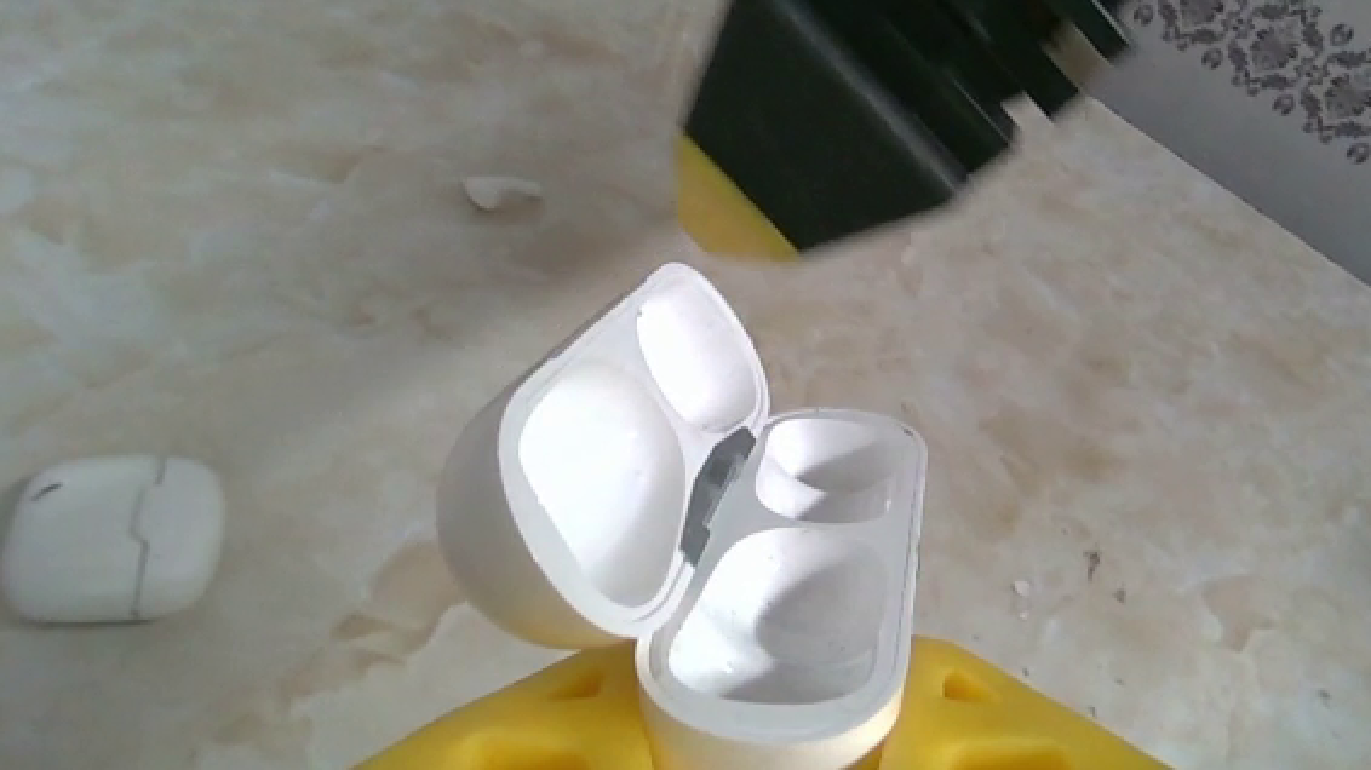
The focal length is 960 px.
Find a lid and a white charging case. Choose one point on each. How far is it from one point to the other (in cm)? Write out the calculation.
Lid: pixel (577, 487), depth ≈ 7.8 cm
White charging case: pixel (626, 495), depth ≈ 8.3 cm
Offset across the image ≈ 0.3 cm
Depth offset = 8.3 - 7.8 = 0.5 cm
Total distance = √(offset across the image² + depth offset²) = √(0.3² + 0.5²) = 0.6 cm
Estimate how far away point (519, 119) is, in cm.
44.1
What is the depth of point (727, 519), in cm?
9.3
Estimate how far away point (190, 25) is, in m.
0.409
